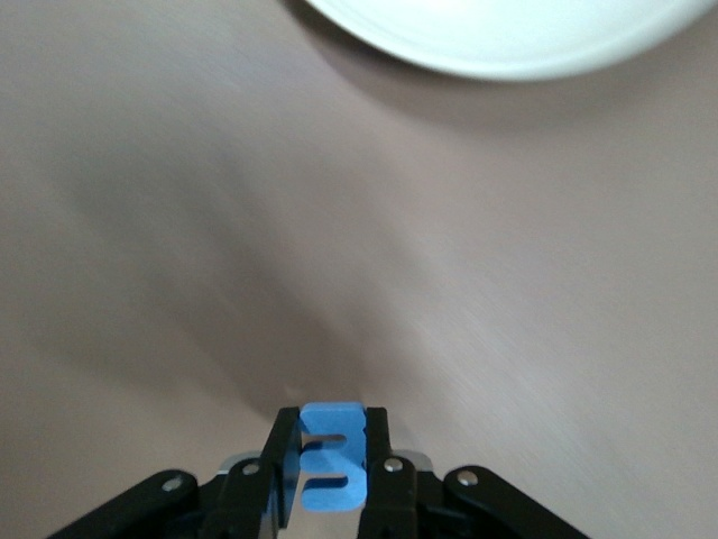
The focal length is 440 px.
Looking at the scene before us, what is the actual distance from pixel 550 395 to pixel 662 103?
0.125 meters

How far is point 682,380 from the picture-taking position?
0.579 ft

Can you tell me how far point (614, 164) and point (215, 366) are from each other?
179mm

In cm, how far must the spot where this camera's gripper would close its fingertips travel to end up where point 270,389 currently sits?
3.0

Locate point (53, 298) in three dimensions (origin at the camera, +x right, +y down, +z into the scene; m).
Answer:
(-0.123, 0.011, 0.172)

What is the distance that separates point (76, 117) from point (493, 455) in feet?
0.703

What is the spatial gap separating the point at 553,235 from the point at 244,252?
12.3cm

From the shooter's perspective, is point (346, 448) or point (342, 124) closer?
point (346, 448)

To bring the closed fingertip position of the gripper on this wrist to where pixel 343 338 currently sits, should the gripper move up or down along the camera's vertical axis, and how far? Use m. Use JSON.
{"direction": "up", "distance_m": 0.033}

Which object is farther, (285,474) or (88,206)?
(88,206)

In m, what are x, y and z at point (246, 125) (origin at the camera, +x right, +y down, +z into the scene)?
(-0.045, -0.057, 0.169)

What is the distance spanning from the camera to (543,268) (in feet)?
0.570

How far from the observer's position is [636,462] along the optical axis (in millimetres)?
178

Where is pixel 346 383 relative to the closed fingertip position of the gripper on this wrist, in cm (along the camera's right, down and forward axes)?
(0.5, -1.5, 1.1)

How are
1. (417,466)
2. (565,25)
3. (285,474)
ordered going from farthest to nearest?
(417,466) > (565,25) > (285,474)

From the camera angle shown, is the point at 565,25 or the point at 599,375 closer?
the point at 565,25

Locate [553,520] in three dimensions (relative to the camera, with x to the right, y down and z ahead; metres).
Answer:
(0.042, 0.054, 0.093)

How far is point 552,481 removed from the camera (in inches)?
7.02

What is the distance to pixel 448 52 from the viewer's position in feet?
0.490

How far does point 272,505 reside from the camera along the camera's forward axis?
0.351 feet

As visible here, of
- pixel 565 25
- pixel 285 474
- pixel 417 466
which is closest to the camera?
pixel 285 474

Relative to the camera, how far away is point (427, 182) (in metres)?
0.171

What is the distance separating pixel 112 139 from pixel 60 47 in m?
0.040

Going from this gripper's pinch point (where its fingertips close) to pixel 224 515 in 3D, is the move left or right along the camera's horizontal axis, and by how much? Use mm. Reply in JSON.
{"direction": "left", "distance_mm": 18}

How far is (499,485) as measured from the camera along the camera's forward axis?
106mm

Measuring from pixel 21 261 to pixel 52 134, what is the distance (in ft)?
0.169

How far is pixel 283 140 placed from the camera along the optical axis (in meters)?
0.170
